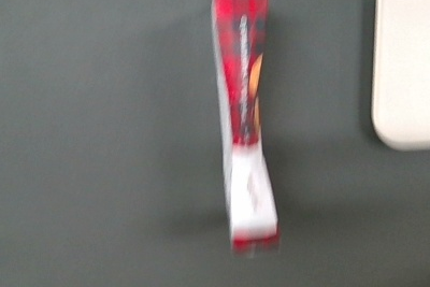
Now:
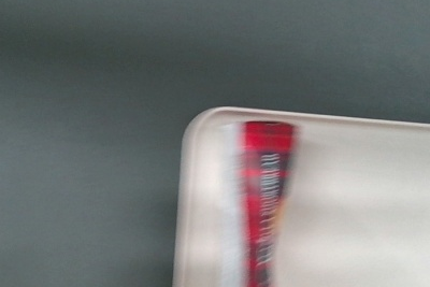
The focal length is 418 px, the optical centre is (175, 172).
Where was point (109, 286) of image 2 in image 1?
[305, 59]
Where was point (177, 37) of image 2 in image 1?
out of view
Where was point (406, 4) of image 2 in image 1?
out of view
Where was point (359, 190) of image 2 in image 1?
out of view
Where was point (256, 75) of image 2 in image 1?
out of view
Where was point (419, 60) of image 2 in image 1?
out of view
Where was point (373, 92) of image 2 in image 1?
out of view
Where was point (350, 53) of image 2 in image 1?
out of view
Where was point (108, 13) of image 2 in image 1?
out of view
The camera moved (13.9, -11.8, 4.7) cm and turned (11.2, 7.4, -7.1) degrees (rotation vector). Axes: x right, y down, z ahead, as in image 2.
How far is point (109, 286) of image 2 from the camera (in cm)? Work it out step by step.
Match in image 1: (305, 59)
Lens distortion: small
Corrected for the turn = (305, 59) rotated by (-11.2, -7.4, 7.1) degrees = (252, 158)
Parallax in x = 252 − 109 = 143 px
Pixels from centre = 252 − 175 = 77 px
Depth = (focal length × move right − pixels from centre × move ahead) ÷ parallax = (418 × 13.9 − 77 × 4.7) ÷ 143 = (5810.2 − 361.9) ÷ 143 = 5448.3 ÷ 143 = 38.1 cm
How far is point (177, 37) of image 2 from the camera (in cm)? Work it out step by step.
Match in image 1: out of view, so can't triangulate
Depth ≈ 37.1 cm
